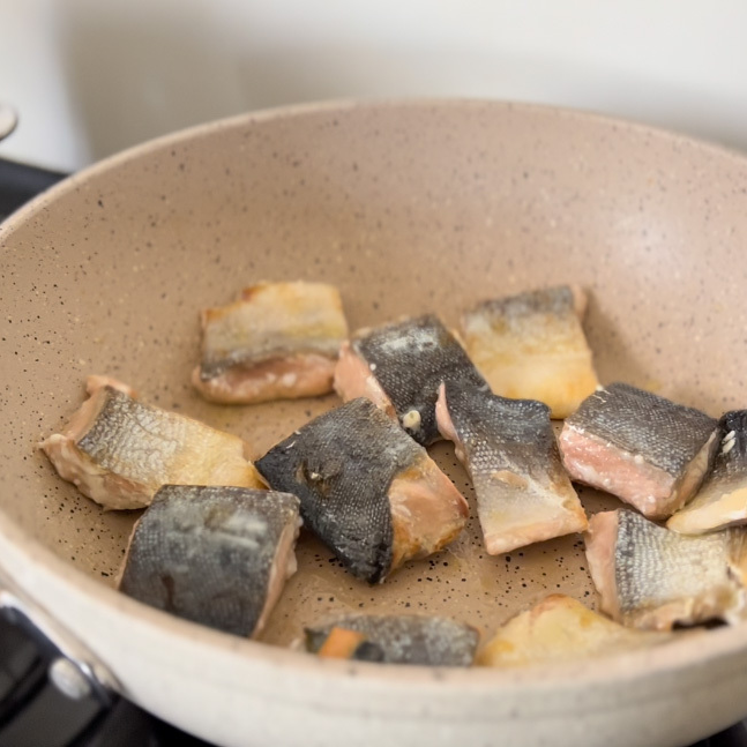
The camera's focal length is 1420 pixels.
<question>How far away from the viewer does the salmon fillet piece at (x=703, y=567) sit? (Unit: centimetres)</question>
<answer>39.7 cm.</answer>
